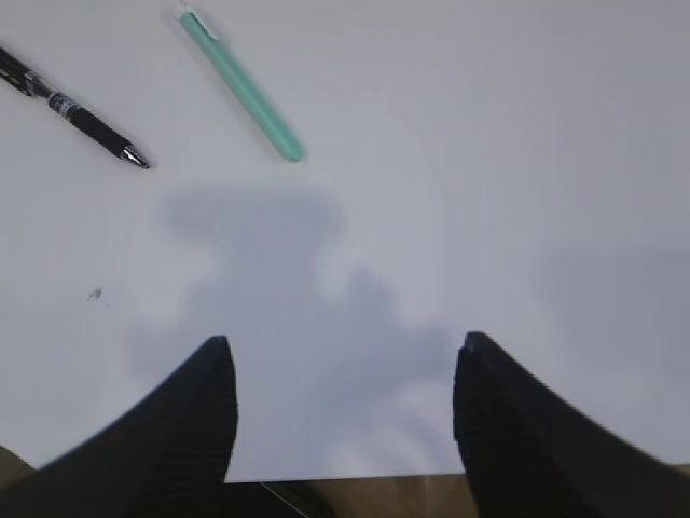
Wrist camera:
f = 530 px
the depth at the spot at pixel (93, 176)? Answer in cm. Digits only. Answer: 30.7
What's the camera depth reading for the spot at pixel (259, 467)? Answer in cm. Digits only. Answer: 26.4
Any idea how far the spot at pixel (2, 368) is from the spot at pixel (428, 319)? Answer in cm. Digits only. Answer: 22.5
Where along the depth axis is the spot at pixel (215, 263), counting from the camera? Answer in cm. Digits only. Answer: 29.2
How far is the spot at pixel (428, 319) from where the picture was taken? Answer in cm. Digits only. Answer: 28.2
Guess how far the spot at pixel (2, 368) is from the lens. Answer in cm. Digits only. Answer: 27.9
